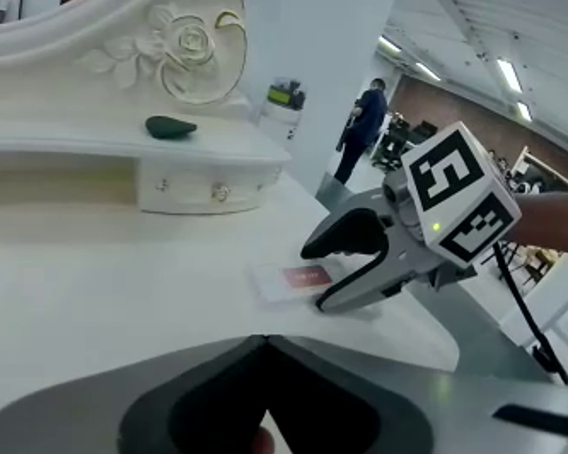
the spot at pixel [208, 74] observed depth (centimeters) = 30
the spot at pixel [324, 340] depth value (centimeters) = 22
which nearer the spot at pixel [65, 70] vs the spot at pixel [348, 34] = spot at pixel [65, 70]
further back: the spot at pixel [260, 81] or the spot at pixel [394, 62] = spot at pixel [394, 62]
